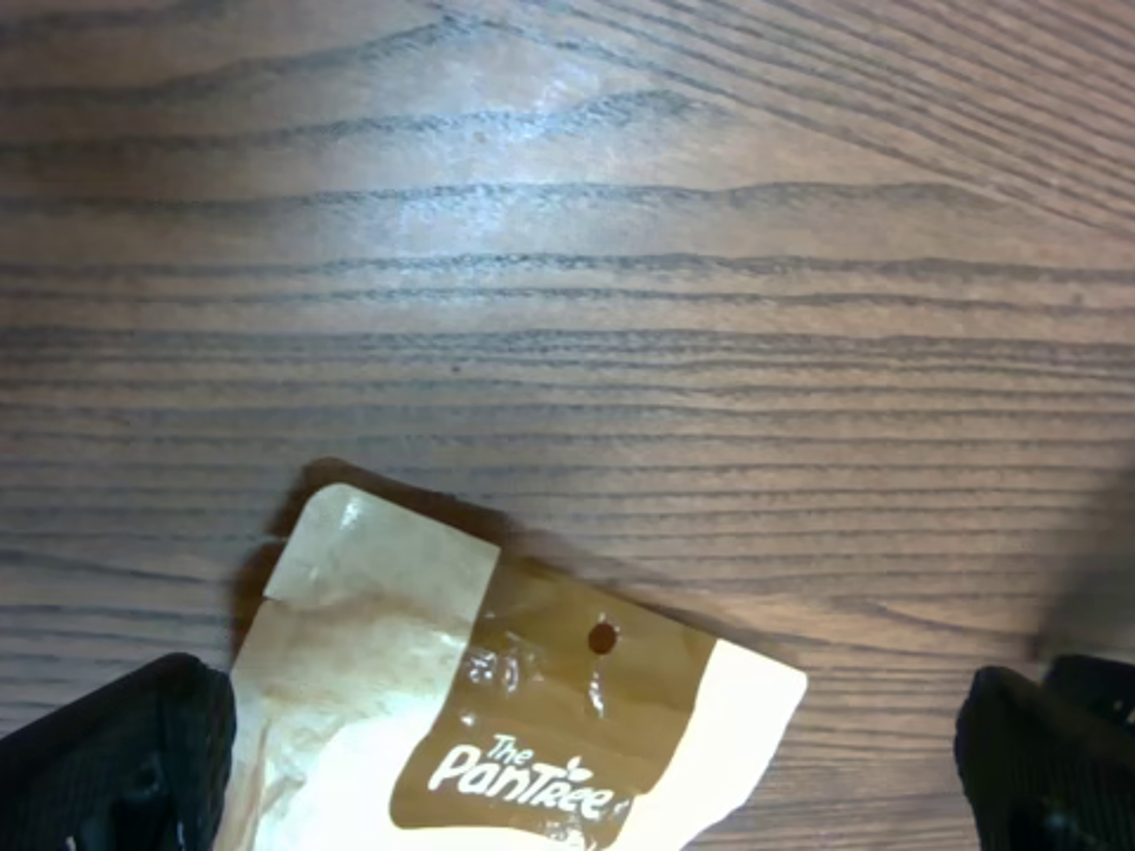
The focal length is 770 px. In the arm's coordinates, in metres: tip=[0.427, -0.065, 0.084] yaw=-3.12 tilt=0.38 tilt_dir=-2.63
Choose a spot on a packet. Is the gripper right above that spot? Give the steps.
Packet: at (485, 712)
Spot straight below the gripper: (453, 467)
Error right in the picture ~ 0.001 m
Error up in the picture ~ -0.051 m
Picture right, in the arm's axes = (cos(yaw), sin(yaw)) = (cos(-3.12), sin(-3.12)) = (-1.000, -0.022)
Picture up, in the arm's axes = (-sin(yaw), cos(yaw)) = (0.022, -1.000)
Move = error right * picture right + error up * picture up = 0.001 * (-1.000, -0.022) + (-0.051) * (0.022, -1.000) = (-0.002, 0.051) m
New position = tip + move = (0.427, -0.065) + (-0.002, 0.051) = (0.425, -0.014) m
Distance to move = sqrt((-0.002)**2 + 0.051**2) = 0.051 m
Lined up (within 0.02 m)? 0.051 >= 0.02, so no
